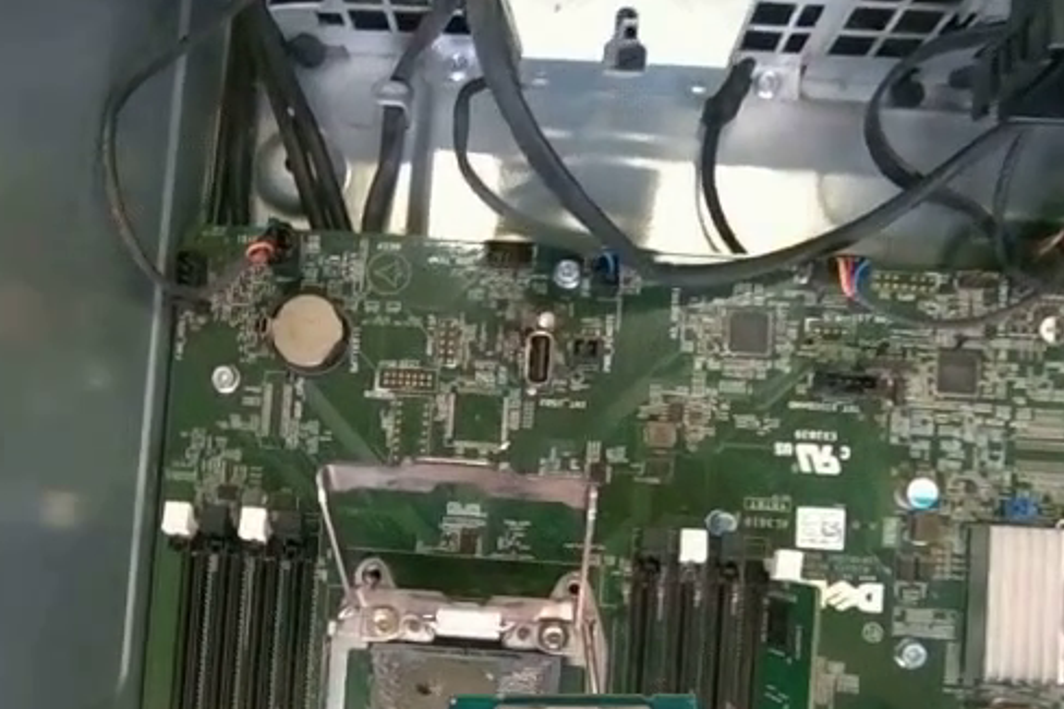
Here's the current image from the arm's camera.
Work out how far the cpu cover is from the camera's viewpoint. Reply in plain English. Answer: Estimated at 22.9 centimetres.
Work out how far the finned heatsink is from the camera's viewpoint. Reply in plain English. Answer: Estimated at 22.4 centimetres.
Work out how far the coin battery is from the camera's viewpoint. Reply in plain English. Answer: Estimated at 23.9 centimetres.
To pick up the coin battery, how wide is it across? Reply in plain English. Answer: Maybe 2.3 centimetres.
